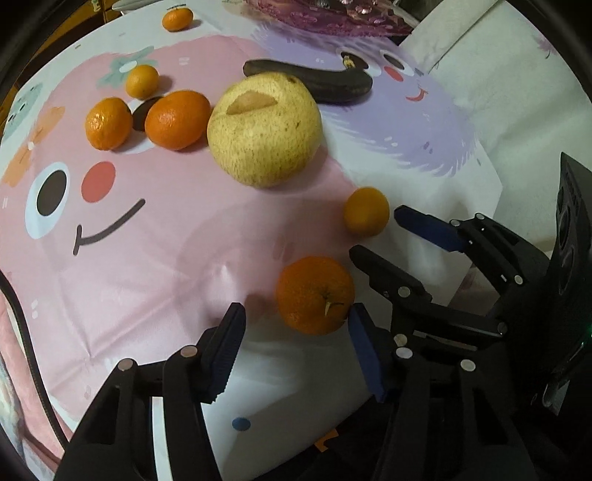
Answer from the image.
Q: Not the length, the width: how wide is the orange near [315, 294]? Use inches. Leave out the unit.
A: 1.6
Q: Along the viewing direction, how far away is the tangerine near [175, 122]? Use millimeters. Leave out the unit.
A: 108
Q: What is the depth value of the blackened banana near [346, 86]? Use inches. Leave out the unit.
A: 6.2
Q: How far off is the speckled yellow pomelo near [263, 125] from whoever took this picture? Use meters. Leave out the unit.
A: 0.094
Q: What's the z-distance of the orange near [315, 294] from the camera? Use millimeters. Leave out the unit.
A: 110
